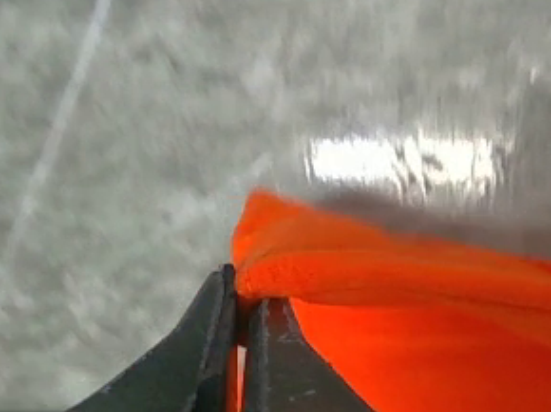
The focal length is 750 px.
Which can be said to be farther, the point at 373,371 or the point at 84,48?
the point at 84,48

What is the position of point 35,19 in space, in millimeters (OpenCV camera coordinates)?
(-93, -72, 288)

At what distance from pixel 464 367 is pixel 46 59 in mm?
190

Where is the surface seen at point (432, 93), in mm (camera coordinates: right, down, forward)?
(51, -36, 240)

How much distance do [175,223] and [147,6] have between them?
0.080 metres

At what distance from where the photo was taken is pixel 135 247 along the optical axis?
0.278 metres

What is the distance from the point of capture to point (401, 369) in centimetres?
23.5

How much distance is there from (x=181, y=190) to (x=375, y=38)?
8.7cm

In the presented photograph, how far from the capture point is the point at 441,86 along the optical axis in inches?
9.41

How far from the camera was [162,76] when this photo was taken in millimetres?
271

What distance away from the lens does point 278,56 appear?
25.6cm

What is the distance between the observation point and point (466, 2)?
0.235 meters

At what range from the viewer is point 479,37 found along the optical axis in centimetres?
23.5

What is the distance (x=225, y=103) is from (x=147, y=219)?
5.2 centimetres

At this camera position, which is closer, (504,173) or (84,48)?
(504,173)

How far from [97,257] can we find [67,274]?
15mm

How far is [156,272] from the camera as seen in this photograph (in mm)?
275

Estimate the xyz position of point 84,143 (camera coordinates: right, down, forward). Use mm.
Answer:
(-72, -24, 283)

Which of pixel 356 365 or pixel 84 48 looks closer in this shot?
pixel 356 365

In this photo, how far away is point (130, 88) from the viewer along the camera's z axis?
0.904 feet

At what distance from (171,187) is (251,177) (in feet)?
0.103
